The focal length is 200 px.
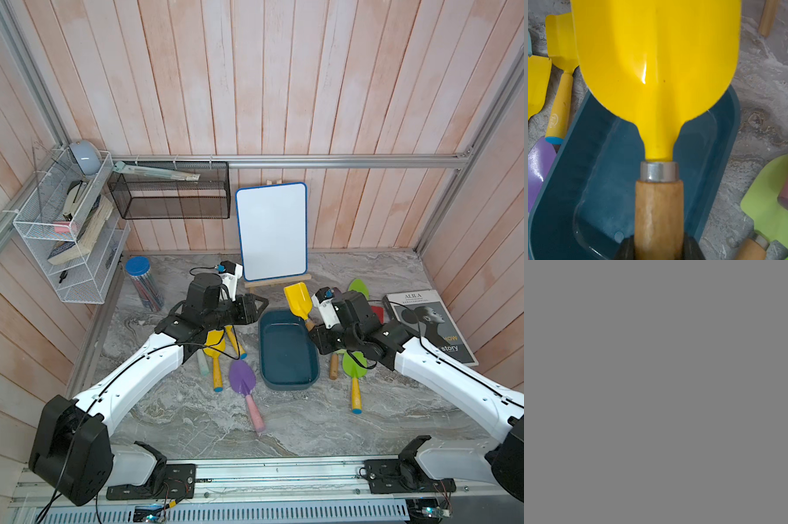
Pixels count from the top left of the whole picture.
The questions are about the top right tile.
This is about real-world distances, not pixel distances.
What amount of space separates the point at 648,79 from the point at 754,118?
0.668 ft

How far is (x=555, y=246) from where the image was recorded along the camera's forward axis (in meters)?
0.23

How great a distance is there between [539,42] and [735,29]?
14.66 inches

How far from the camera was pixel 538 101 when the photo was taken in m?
0.31

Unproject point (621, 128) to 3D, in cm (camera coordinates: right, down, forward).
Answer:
(-5.2, -0.2, 27.8)

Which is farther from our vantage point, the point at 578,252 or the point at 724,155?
the point at 578,252

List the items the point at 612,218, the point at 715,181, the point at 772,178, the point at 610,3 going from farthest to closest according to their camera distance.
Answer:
the point at 612,218, the point at 772,178, the point at 715,181, the point at 610,3

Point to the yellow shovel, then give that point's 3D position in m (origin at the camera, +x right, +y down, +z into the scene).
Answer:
(654, 37), at (-0.002, -0.037, 0.085)

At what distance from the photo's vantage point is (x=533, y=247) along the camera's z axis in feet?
0.67

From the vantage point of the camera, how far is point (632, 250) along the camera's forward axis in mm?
83

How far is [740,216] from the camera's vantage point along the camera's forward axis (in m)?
0.23

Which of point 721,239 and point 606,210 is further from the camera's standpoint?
point 606,210

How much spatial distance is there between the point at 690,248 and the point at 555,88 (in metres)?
0.32

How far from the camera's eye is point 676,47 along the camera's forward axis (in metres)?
0.09

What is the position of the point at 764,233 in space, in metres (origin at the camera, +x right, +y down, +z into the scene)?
(0.116, 0.105, 0.212)

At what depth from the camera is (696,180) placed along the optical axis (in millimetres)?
241

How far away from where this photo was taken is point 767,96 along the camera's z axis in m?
0.25

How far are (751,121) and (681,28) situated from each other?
0.20 meters
